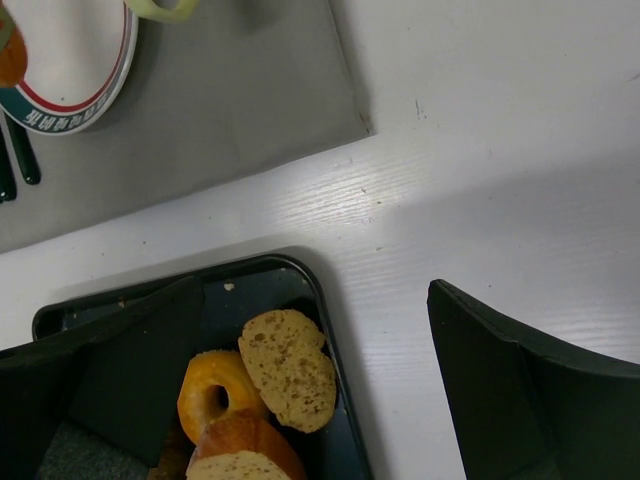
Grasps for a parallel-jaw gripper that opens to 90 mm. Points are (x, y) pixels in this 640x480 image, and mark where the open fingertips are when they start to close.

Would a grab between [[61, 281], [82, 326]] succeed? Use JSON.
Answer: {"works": true}

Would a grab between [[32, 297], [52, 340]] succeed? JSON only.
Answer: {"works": false, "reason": "slips"}

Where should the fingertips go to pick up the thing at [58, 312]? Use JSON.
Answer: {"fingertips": [[89, 279], [102, 318]]}

